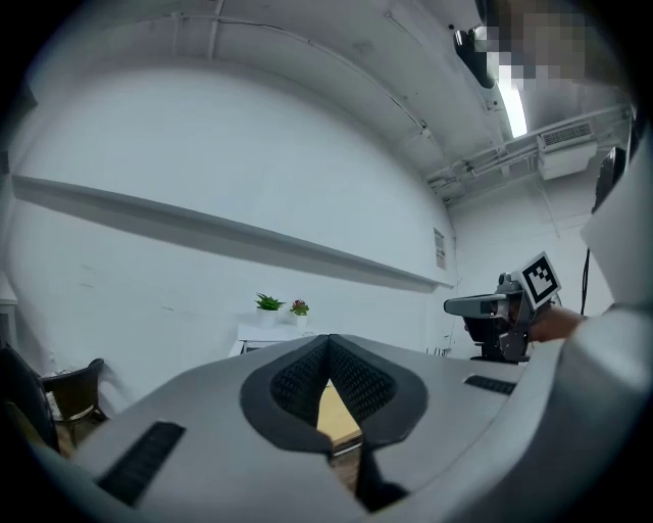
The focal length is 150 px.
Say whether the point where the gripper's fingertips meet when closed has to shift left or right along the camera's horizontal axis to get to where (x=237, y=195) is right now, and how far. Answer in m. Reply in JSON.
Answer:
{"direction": "left", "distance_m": 0.457}

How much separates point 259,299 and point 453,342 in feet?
9.398

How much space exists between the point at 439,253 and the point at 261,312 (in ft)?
7.711

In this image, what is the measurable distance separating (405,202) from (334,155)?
0.981 metres

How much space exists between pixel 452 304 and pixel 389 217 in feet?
4.132

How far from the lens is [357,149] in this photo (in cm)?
122.6

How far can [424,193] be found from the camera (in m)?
1.989

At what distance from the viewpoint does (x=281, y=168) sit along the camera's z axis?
2.652 feet

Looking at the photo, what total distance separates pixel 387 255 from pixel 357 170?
2.516ft

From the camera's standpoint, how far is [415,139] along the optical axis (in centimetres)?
148.2

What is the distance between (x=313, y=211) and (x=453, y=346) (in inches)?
113.22

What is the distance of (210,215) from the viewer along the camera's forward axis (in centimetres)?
60.1

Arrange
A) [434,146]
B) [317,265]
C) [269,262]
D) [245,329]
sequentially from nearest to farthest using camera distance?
[245,329], [269,262], [317,265], [434,146]

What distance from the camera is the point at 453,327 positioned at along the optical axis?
1.965 m

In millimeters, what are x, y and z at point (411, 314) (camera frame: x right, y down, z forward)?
(1005, 637, 1650)

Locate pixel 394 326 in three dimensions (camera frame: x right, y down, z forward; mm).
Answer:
(688, 676, 1441)

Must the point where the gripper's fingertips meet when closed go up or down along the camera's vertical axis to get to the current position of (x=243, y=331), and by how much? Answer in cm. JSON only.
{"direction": "down", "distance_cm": 25.1}

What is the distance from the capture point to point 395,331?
56.74 inches

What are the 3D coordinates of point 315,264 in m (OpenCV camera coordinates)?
(-0.080, 0.022, 1.047)

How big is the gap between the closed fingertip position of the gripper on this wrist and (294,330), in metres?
0.707

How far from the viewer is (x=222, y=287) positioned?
2.347 feet

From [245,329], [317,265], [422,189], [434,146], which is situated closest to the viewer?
[245,329]

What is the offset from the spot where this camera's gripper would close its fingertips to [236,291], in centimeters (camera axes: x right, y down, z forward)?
(-50.1, 11.3, 64.2)

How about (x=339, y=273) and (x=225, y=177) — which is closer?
(x=225, y=177)

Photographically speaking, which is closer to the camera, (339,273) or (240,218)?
(240,218)

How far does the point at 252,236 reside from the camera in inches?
32.77

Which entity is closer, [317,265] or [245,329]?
[245,329]
